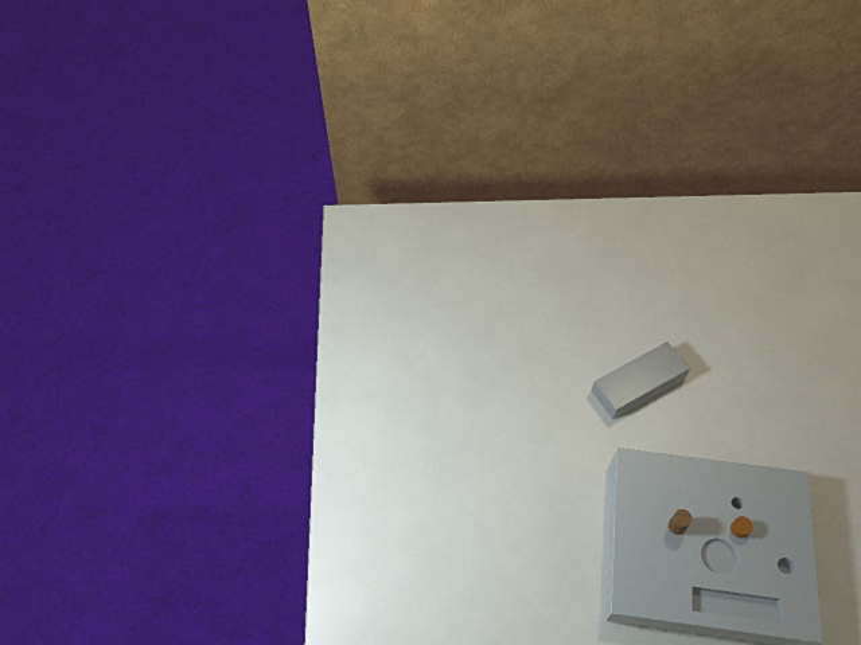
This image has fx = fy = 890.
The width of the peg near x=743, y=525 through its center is 20mm.
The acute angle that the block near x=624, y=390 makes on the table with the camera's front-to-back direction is 61 degrees.
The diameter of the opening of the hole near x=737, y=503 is 14mm.
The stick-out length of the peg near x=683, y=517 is 30mm.
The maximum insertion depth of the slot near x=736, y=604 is 10mm.
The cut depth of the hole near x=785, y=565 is 11mm.
